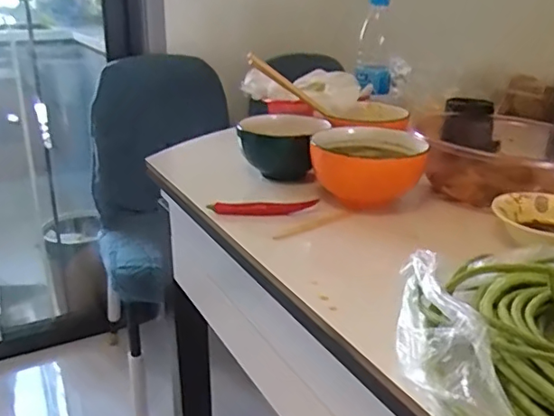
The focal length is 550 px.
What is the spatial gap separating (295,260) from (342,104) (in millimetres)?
268

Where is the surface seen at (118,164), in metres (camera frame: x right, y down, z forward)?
(-0.411, -0.114, 1.431)

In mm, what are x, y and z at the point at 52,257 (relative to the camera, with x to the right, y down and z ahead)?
(-671, 147, 1641)

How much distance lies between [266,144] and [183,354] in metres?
0.48

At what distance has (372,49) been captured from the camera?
964 mm

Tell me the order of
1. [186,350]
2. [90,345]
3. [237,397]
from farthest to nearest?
[90,345] > [237,397] > [186,350]

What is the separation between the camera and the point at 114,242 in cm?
130.5

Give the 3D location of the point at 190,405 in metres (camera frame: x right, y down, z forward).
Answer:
(-0.166, 0.377, 1.053)

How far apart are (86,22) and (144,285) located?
1.68 m

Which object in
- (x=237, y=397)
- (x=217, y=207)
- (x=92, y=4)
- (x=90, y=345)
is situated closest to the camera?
(x=217, y=207)

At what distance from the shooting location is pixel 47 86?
2.04 m

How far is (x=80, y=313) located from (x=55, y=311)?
147mm

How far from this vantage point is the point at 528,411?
32.8 cm

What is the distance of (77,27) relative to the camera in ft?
7.76

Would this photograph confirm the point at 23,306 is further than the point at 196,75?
Yes

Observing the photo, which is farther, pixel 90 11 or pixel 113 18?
pixel 90 11

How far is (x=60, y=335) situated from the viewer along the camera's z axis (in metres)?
1.61

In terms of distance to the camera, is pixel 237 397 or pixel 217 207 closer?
pixel 217 207

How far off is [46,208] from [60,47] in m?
0.60

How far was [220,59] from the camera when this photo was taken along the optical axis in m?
1.46

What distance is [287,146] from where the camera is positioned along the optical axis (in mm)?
705

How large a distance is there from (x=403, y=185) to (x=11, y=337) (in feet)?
4.53

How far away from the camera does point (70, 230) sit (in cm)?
171.1
